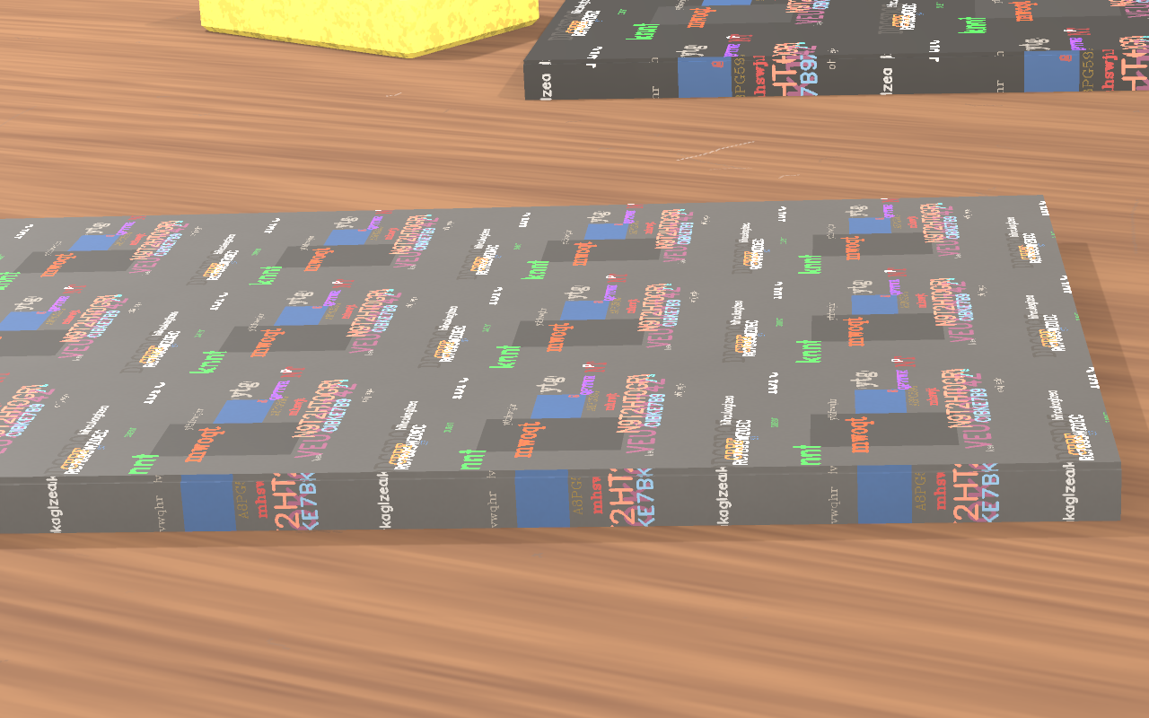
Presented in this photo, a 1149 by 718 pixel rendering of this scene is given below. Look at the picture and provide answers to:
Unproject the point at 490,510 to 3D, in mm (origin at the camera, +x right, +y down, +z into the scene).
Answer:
(-14, 24, 440)

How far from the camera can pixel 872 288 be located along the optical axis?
52.3 cm

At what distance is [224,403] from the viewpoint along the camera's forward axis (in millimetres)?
476

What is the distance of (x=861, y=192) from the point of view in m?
0.626

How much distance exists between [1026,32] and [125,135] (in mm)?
242

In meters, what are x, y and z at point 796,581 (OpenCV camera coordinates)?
(0.034, 0.034, 0.414)

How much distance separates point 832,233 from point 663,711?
0.205m

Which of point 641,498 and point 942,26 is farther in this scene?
point 942,26

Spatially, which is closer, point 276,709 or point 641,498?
point 276,709

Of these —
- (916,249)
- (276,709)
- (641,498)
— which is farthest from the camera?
(916,249)

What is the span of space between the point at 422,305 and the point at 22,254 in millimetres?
100

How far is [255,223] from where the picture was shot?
58.9 cm

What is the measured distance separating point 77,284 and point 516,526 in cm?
14.9

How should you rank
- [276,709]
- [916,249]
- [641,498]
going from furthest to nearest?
[916,249]
[641,498]
[276,709]

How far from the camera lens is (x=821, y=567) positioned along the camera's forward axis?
0.419m

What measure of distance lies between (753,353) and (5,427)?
0.132 m

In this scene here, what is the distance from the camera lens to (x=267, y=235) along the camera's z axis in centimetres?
57.9

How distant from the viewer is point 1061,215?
60.0 centimetres

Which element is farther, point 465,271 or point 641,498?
point 465,271

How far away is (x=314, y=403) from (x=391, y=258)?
0.089 meters

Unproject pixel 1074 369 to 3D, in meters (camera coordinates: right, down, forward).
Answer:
(0.086, 0.002, 0.472)

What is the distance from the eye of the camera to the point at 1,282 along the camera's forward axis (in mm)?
555

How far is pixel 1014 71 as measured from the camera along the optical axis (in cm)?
71.2
